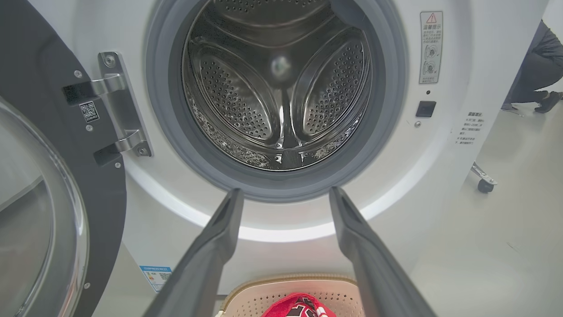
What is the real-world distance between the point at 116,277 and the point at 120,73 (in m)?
0.410

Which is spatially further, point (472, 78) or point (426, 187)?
point (426, 187)

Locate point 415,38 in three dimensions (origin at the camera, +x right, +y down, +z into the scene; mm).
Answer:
(144, -130, 235)

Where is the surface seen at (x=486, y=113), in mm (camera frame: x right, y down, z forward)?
(252, -56, 261)

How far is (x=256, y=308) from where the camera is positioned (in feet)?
1.417

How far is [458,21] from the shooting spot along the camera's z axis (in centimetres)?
22.0

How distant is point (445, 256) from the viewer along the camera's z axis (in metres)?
0.679

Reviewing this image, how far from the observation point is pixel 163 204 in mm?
333

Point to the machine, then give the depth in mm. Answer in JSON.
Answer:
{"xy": [294, 258], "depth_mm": 403}

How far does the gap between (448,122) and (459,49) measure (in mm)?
84

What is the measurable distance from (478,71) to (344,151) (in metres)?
0.174

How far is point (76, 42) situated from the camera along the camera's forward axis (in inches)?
9.39

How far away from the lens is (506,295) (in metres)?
0.600

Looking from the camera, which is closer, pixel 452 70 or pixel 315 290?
pixel 452 70

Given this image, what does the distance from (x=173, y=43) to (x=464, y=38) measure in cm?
32.0

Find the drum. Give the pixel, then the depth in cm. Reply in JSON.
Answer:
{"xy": [284, 196], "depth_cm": 35.3}

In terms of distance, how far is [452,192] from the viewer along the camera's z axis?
0.333 meters

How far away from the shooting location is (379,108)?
0.895 ft

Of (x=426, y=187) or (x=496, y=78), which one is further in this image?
(x=426, y=187)
